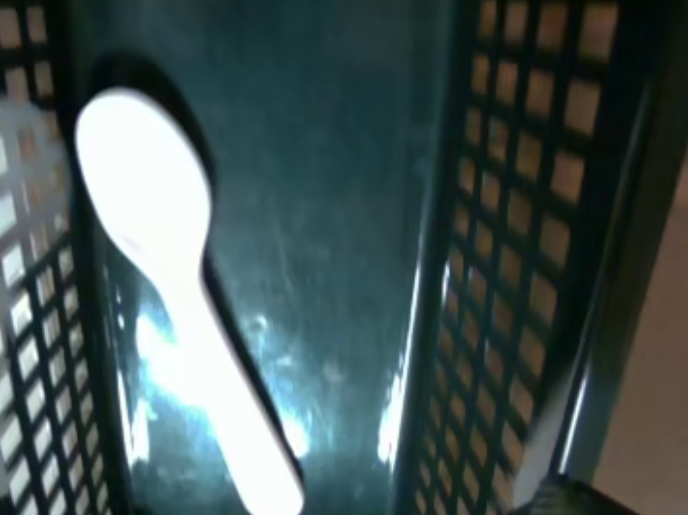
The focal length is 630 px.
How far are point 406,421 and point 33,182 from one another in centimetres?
14.2

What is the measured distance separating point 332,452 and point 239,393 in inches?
1.66

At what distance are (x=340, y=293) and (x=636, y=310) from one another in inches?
3.83

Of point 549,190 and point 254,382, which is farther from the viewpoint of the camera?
point 254,382

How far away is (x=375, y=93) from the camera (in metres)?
0.178

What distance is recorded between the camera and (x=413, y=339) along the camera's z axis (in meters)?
0.207

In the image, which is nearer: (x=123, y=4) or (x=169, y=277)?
(x=123, y=4)

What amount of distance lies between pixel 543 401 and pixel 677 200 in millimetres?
101

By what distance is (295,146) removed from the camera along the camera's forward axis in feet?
0.595

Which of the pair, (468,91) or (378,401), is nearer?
(468,91)

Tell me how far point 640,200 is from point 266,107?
0.101 m

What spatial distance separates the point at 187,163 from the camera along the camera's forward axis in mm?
173

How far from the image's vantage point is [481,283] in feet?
0.533

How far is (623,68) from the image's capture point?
0.111 meters

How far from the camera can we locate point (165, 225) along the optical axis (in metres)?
0.179

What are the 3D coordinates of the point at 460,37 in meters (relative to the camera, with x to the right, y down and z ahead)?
(0.029, -0.057, 0.172)

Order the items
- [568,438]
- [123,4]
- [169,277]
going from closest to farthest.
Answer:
[568,438] < [123,4] < [169,277]

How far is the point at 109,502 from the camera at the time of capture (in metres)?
0.201

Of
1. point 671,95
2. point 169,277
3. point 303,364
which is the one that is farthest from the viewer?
point 303,364

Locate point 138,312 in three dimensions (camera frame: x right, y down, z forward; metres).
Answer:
(-0.066, 0.018, 0.194)

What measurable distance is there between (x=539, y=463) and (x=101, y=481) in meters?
0.136

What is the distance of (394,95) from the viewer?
0.585 feet

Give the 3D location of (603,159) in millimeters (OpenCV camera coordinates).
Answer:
(43, -16, 115)
